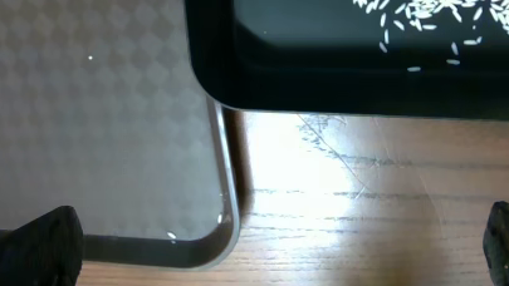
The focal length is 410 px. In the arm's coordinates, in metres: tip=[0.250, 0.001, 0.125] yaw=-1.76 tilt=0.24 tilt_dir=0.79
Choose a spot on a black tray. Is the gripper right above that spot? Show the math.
Black tray: at (285, 54)
Spot straight below the gripper: (323, 92)
Gap right in the image ≈ -0.023 m
Gap up in the image ≈ 0.015 m
Image right, in the arm's axes = (cos(yaw), sin(yaw)) = (cos(-1.76), sin(-1.76)) = (-0.188, -0.982)
Image up, in the arm's axes = (-sin(yaw), cos(yaw)) = (0.982, -0.188)
Move = gap right · image right + gap up · image up = -0.023 · (-0.188, -0.982) + 0.015 · (0.982, -0.188) = (0.019, 0.020) m
New position = tip + move = (0.250, 0.001) + (0.019, 0.020) = (0.269, 0.021) m
Length of the move = √(0.019² + 0.020²) = 0.028 m
Lined up (within 0.02 m)? 0.028 ≥ 0.02, so no
